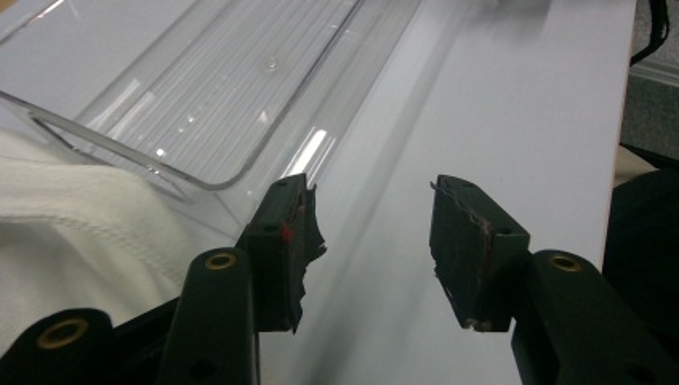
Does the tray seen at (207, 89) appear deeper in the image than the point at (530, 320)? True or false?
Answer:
true
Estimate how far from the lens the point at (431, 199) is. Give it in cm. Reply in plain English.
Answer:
The point at (431, 199) sits 20.1 centimetres from the camera.
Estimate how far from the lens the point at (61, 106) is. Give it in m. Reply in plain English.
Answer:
Looking through the camera, the point at (61, 106) is about 0.254 metres away.
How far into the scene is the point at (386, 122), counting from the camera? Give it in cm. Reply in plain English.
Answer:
Seen from the camera, the point at (386, 122) lies at a depth of 22.9 centimetres.
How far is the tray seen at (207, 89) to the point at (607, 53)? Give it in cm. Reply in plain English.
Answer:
The tray seen at (207, 89) and the point at (607, 53) sit about 29.0 centimetres from each other.
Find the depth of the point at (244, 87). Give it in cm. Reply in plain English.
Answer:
From the lens, the point at (244, 87) is about 25.1 centimetres away.
